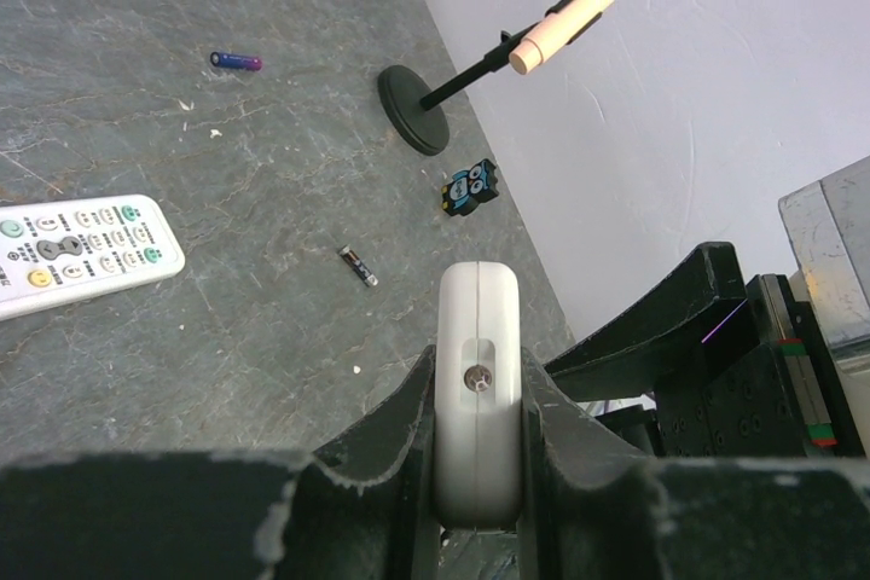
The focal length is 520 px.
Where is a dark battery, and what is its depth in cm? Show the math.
Pixel: (346, 253)
Opposite edges: (342, 248), (375, 285)
Apparent size = √((375 - 342)² + (285 - 248)²) = 50 px
Physical size ≈ 4.2 cm
Depth = focal length × physical size / apparent size = 520 × 4.2 / 50 = 43.7 cm
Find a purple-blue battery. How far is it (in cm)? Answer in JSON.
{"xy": [228, 61], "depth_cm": 40.5}
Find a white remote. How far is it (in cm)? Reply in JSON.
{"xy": [62, 253], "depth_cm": 24.5}
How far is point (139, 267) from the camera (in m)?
0.27
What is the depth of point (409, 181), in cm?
58.0
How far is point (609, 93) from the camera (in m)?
0.79
